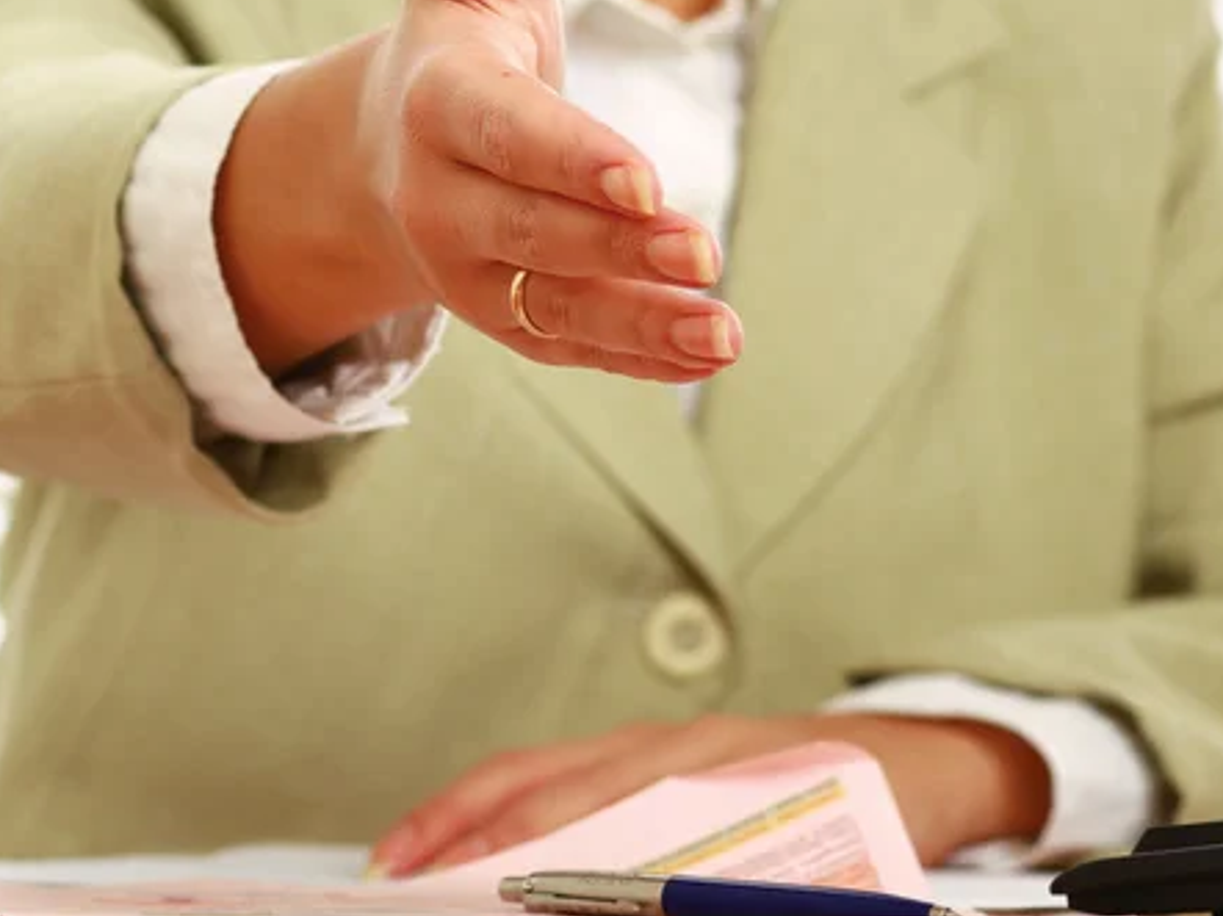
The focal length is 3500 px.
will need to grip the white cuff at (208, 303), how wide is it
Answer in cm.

7.1 cm

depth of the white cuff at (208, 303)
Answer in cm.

89.2 cm

